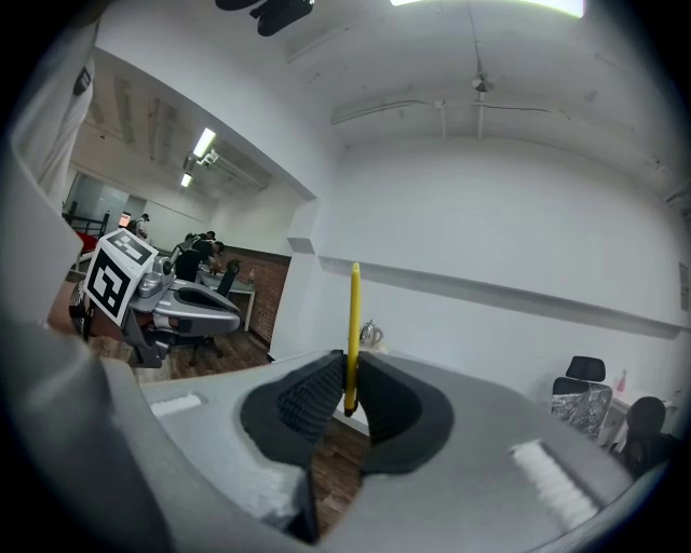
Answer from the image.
Please report the distance between the lens and pixel column 381, row 399.
A: 82 mm
B: 150 mm
C: 45 mm
A
Would you say the utility knife near column 353, row 314 or pixel column 388, row 297 is farther from the camera?
A: the utility knife near column 353, row 314
B: pixel column 388, row 297
B
Estimate the true distance between the utility knife near column 353, row 314 and pixel column 434, row 163.
A: 3326 mm
B: 6597 mm
C: 1677 mm
C
